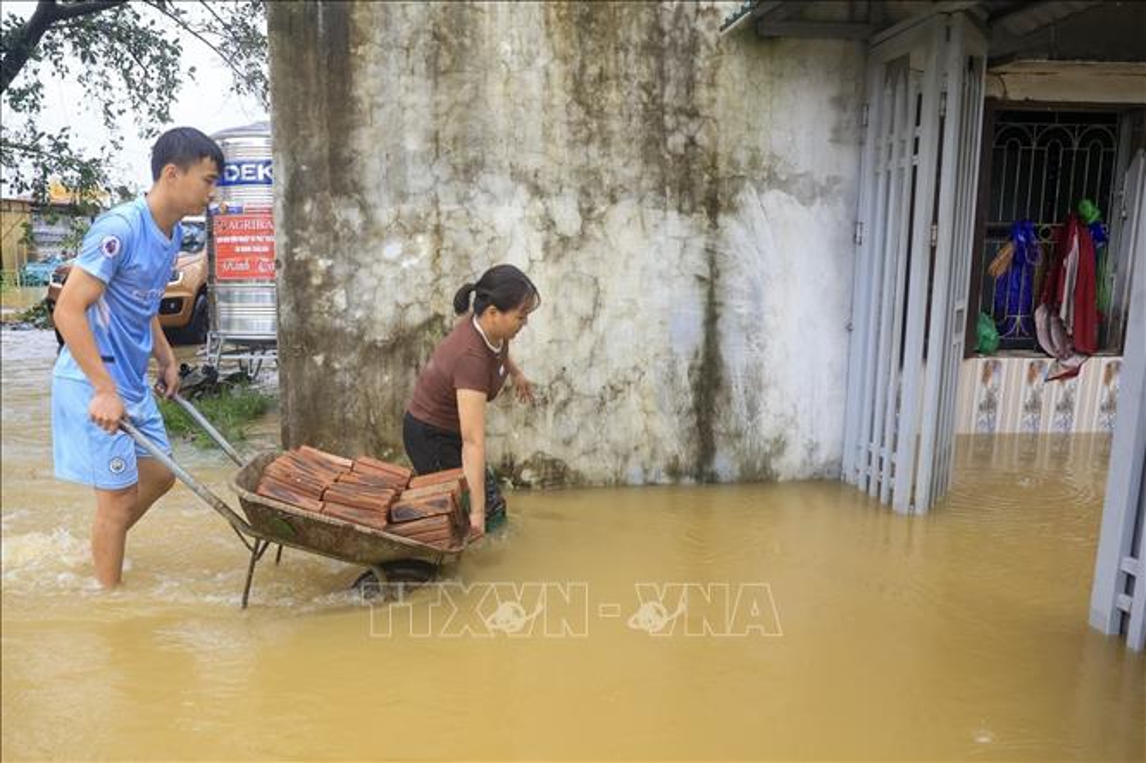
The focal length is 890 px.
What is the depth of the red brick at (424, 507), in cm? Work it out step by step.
Endpoints: (390, 514), (458, 502)
Real size ≈ 29.4 cm
Size in pixels = √((458 - 390)² + (514 - 502)²) = 69 px
Depth = focal length · real size / size in pixels = 890 · 29.4 / 69 = 379.2 cm
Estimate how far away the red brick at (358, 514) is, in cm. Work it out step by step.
Endpoints: (323, 507), (387, 522)
Real size ≈ 27.5 cm
Size in pixels = √((387 - 323)² + (522 - 507)²) = 66 px
Depth = focal length · real size / size in pixels = 890 · 27.5 / 66 = 370.8 cm
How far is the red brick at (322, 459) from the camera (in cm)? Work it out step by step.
Endpoints: (298, 449), (352, 467)
Real size ≈ 26.3 cm
Size in pixels = √((352 - 298)² + (467 - 449)²) = 57 px
Depth = focal length · real size / size in pixels = 890 · 26.3 / 57 = 410.6 cm
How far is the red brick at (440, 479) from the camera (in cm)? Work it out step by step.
Endpoints: (408, 484), (464, 474)
Real size ≈ 25.4 cm
Size in pixels = √((464 - 408)² + (484 - 474)²) = 57 px
Depth = focal length · real size / size in pixels = 890 · 25.4 / 57 = 396.6 cm
